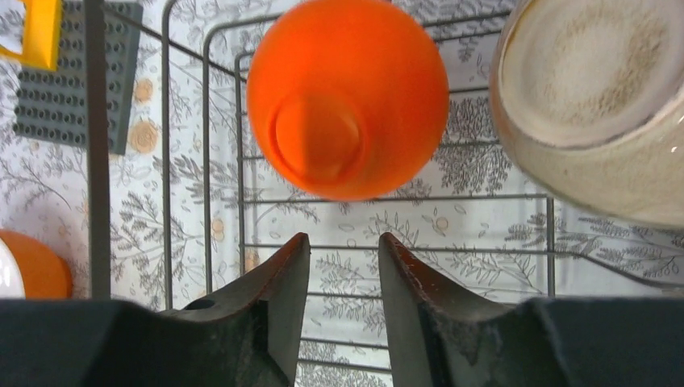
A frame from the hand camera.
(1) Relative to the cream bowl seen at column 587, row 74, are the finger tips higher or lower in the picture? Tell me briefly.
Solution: In the picture, the finger tips appear lower than the cream bowl seen at column 587, row 74.
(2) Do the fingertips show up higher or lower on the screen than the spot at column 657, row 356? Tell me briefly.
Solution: In the image, the fingertips appear higher than the spot at column 657, row 356.
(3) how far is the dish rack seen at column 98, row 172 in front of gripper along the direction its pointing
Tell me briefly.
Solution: 0.032 meters ahead.
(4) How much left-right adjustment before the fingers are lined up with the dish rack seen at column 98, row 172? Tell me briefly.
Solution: Looks like 0.116 meters to the left.
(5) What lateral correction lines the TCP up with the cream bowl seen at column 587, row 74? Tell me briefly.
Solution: 0.076 meters to the right.
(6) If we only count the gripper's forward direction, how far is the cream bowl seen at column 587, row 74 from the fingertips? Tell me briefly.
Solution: About 0.016 meters, forward only.
